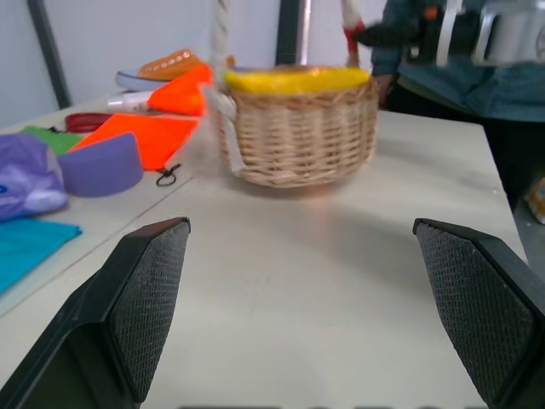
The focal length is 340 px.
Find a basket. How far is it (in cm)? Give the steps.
Position in the image: (307, 140)
Endpoints: (211, 92), (377, 100)
Span in pixels = sqrt((377 - 211)^2 + (100 - 92)^2) = 166 px
Real span ≈ 18.4 cm
Depth = focal length * real span / span in pixels = 340 * 18.4 / 166 = 37.7 cm
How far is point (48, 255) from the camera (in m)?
0.300
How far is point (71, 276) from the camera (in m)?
0.282
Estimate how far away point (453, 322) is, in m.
0.081
